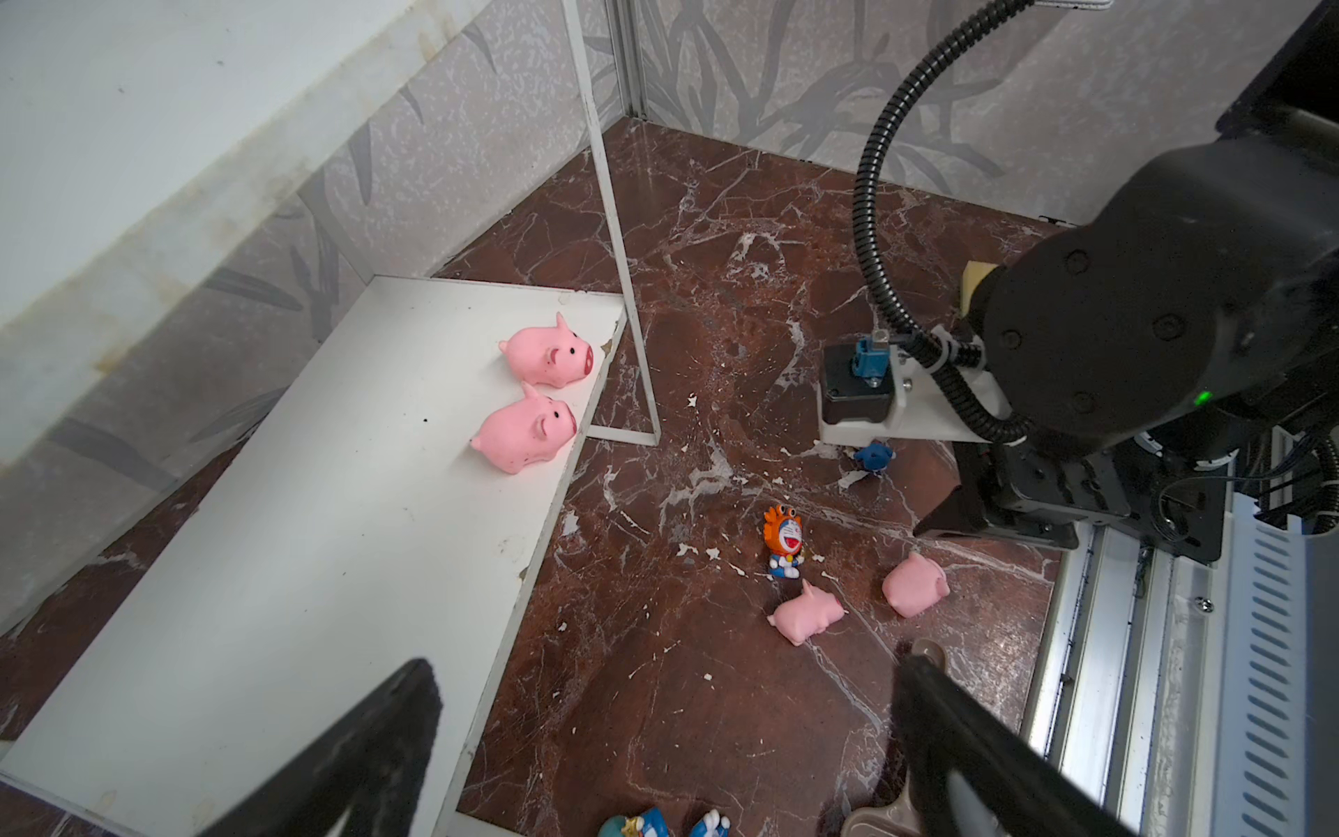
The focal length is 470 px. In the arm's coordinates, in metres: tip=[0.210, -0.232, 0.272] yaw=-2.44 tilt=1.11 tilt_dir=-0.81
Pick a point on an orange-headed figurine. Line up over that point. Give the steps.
Orange-headed figurine: pixel (783, 530)
Where the gripper would land: (709, 756)
Error right in the image ≈ 0.064 m
Error up in the image ≈ 0.130 m
Image right, in the arm's axes = (cos(yaw), sin(yaw)) = (cos(-2.44), sin(-2.44)) = (-0.764, -0.645)
Image up, in the arm's axes = (-sin(yaw), cos(yaw)) = (0.645, -0.764)
Move = error right × image right + error up × image up = 0.064 × (-0.764, -0.645) + 0.130 × (0.645, -0.764) = (0.035, -0.141) m
Goal = tip + move = (0.210, -0.232) + (0.035, -0.141) = (0.245, -0.373) m
Distance to move = √(0.035² + (-0.141)²) = 0.145 m
Lined up before the move (within 0.02 m)? 0.145 ≥ 0.02, so no
